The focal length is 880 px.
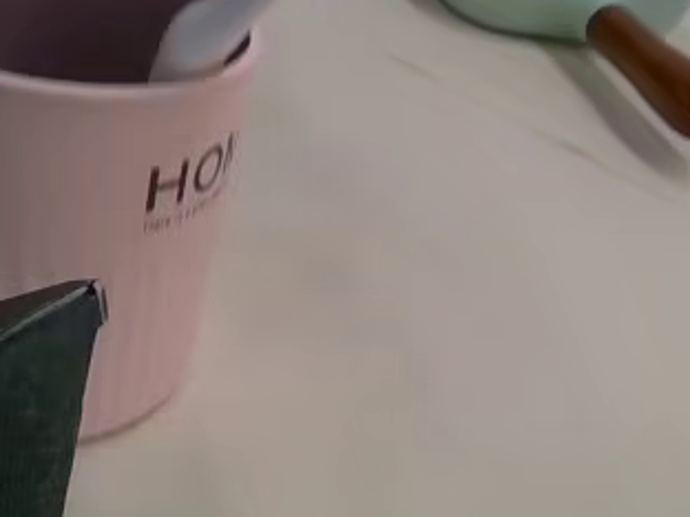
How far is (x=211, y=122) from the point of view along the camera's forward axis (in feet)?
0.593

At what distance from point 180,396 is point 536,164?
0.705 ft

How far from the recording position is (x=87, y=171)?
169mm

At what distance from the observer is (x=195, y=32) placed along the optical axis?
0.587 feet

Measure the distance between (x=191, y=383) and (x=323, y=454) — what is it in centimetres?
4.1

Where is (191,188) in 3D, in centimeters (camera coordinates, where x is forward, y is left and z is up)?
(18.7, 3.3, 1.5)

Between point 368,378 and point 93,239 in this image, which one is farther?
point 368,378

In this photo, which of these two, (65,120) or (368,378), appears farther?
(368,378)

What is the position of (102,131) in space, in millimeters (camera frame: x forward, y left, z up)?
(165, 45, 24)

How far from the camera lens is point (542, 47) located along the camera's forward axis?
0.515 m

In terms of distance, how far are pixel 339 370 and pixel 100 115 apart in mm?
116

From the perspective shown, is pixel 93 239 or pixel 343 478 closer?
pixel 93 239

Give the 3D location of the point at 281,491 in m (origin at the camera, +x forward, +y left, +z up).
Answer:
(0.216, 0.015, -0.057)

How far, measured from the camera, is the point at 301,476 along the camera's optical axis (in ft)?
0.723

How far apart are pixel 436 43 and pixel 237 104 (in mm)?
316

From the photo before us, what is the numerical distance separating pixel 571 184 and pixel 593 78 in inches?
5.48

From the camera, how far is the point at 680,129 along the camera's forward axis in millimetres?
409

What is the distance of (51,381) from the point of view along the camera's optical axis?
8.6cm

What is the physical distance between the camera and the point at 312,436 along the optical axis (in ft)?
0.761

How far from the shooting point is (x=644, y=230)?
1.168 ft
